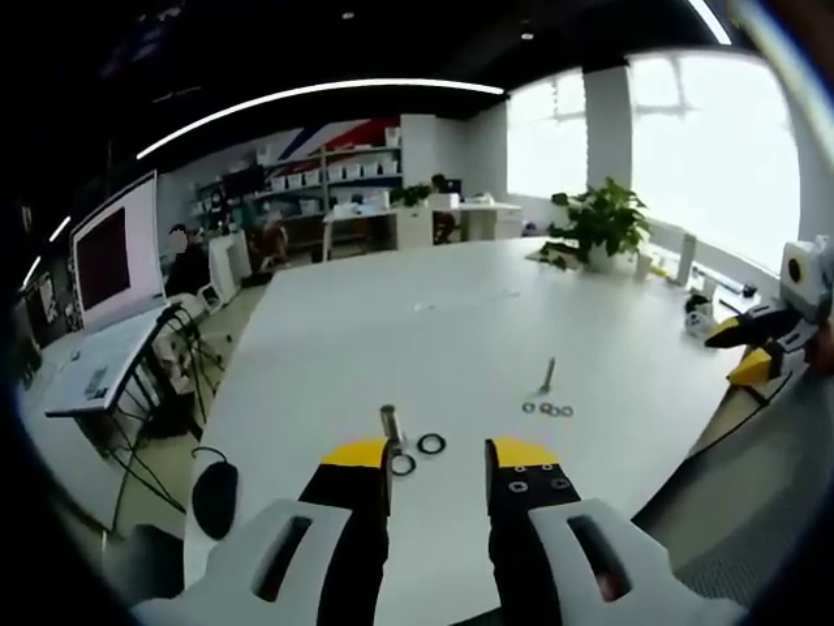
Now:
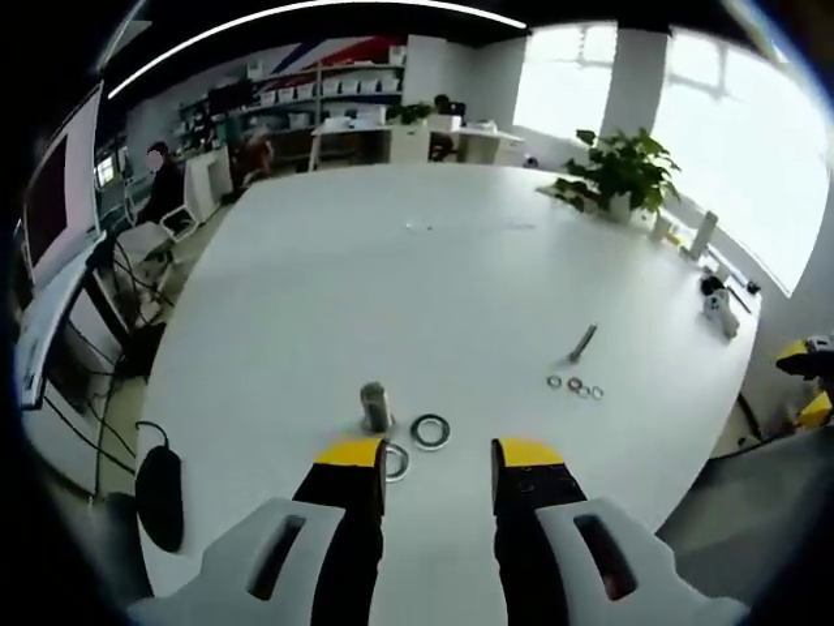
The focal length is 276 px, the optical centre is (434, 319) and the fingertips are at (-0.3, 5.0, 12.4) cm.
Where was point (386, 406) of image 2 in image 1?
[396, 424]
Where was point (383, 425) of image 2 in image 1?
[396, 438]
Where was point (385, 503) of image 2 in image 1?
[391, 503]
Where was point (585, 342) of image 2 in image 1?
[550, 373]
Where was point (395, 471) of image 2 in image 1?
[403, 471]
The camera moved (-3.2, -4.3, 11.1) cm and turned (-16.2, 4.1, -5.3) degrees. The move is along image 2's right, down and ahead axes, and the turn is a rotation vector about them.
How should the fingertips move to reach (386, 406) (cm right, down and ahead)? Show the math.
Same point in image 1: (396, 424)
Lens distortion: small
Without the rotation = (396, 424) rotated by (16.2, -4.1, 5.3) degrees = (373, 338)
Parallax in y = 338 - 406 = -68 px
Pixels from centre = 338 - 319 = 19 px
Depth = (focal length * move down - pixels from centre * move ahead) / parallax = (276 * (-4.3) - 19 * 11.1) / (-68) = (-1186.8 - 210.9) / (-68) = -1397.7 / (-68) = 20.6 cm
Right of the camera: about -3.8 cm
Down from the camera: about 6.8 cm
Offset = (right, down, depth) - fingertips = (-3.8, 6.8, 20.6) - (-0.3, 5.0, 12.4) = (-3.5, 1.8, 8.2) cm
Is that point where the fingertips would close? no
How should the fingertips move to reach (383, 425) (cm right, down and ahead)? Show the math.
Same point in image 1: (396, 438)
Lens distortion: small
Without the rotation = (396, 438) rotated by (16.2, -4.1, 5.3) degrees = (372, 350)
Parallax in y = 350 - 425 = -75 px
Pixels from centre = 350 - 319 = 31 px
Depth = (focal length * move down - pixels from centre * move ahead) / parallax = (276 * (-4.3) - 31 * 11.1) / (-75) = (-1186.8 - 344.1) / (-75) = -1530.9 / (-75) = 20.4 cm
Right of the camera: about -4.0 cm
Down from the camera: about 8.4 cm
Offset = (right, down, depth) - fingertips = (-4.0, 8.4, 20.4) - (-0.3, 5.0, 12.4) = (-3.7, 3.4, 8.0) cm
Is that point where the fingertips would close? no
